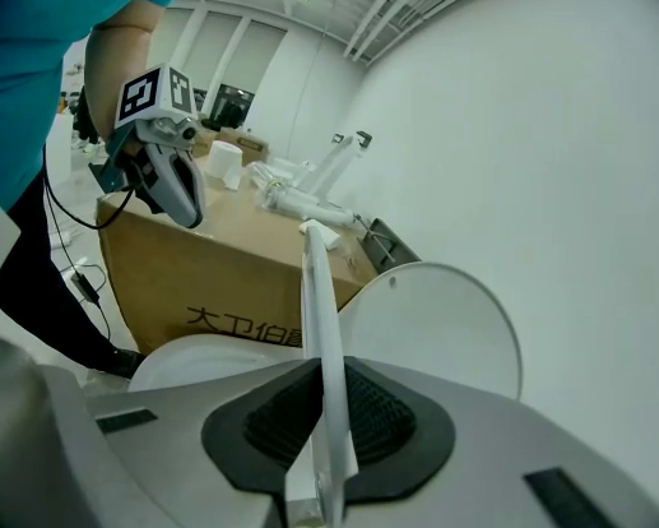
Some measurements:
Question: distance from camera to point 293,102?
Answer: About 2789 mm

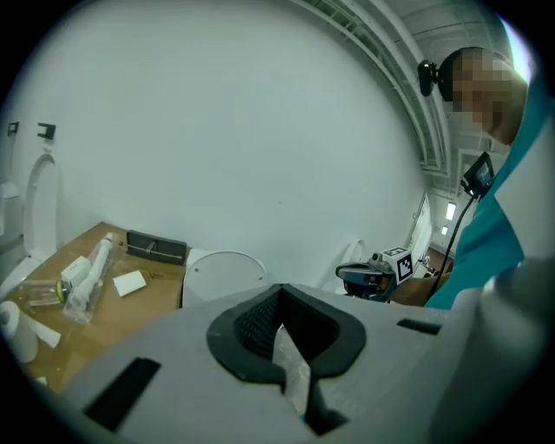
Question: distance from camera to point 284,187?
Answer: About 735 mm

